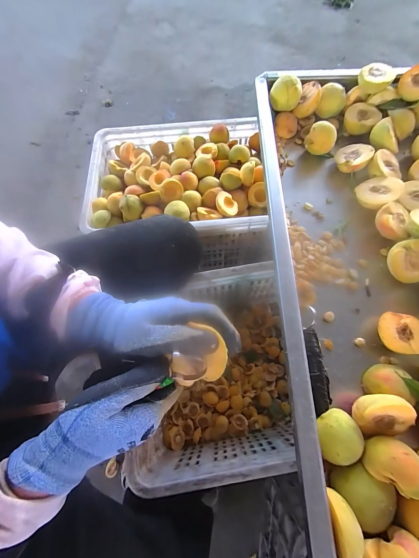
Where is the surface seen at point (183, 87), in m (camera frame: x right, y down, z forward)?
(-0.131, -0.962, 1.211)

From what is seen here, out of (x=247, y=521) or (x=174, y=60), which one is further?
(x=174, y=60)

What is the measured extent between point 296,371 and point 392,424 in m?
0.117

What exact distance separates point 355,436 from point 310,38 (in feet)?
6.407

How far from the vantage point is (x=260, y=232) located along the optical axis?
64.6cm

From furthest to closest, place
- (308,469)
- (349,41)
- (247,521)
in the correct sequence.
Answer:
(349,41) > (247,521) > (308,469)

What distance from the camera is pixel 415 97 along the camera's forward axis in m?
0.434

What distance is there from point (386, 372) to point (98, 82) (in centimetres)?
175.7

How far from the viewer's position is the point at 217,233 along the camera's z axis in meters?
0.608

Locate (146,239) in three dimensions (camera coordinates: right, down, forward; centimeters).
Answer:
(-11.2, -6.9, 42.7)

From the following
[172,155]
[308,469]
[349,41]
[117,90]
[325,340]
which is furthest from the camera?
[349,41]

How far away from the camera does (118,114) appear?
1.190m

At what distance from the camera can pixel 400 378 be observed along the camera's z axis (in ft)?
0.939

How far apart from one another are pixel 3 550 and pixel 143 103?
1511 millimetres

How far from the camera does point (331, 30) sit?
4.433ft

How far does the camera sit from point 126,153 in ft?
2.250

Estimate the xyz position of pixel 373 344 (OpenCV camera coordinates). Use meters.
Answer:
(0.222, 0.089, 0.328)

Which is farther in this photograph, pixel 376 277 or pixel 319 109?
pixel 319 109

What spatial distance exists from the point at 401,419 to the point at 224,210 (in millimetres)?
492

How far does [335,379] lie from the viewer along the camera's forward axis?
1.022ft

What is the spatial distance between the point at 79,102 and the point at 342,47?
1.489 metres

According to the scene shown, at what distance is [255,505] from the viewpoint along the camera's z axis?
1.996 ft

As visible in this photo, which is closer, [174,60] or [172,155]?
[172,155]
